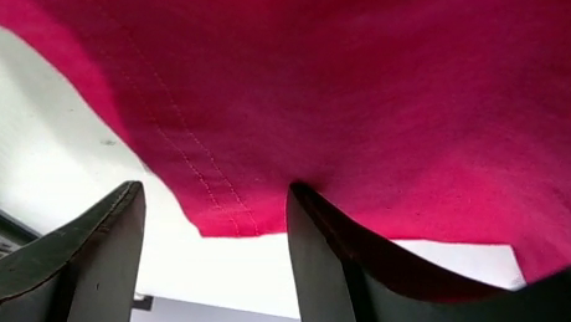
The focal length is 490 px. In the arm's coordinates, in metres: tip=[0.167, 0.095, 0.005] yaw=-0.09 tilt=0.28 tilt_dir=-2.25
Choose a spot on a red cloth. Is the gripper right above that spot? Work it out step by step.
Red cloth: at (365, 14)
Where the gripper would land: (215, 183)
Offset right in the picture ≈ 0.026 m
Offset up in the picture ≈ 0.082 m
Picture right, in the arm's axes = (cos(yaw), sin(yaw)) = (cos(-0.09), sin(-0.09)) = (0.996, -0.090)
Picture up, in the arm's axes = (-sin(yaw), cos(yaw)) = (0.090, 0.996)
Move = offset right × picture right + offset up × picture up = 0.026 × (0.996, -0.090) + 0.082 × (0.090, 0.996) = (0.033, 0.079) m
New position = tip + move = (0.167, 0.095) + (0.033, 0.079) = (0.200, 0.174) m
Length of the move = √(0.033² + 0.079²) = 0.086 m
Lined up (within 0.02 m)? 0.086 ≥ 0.02, so no
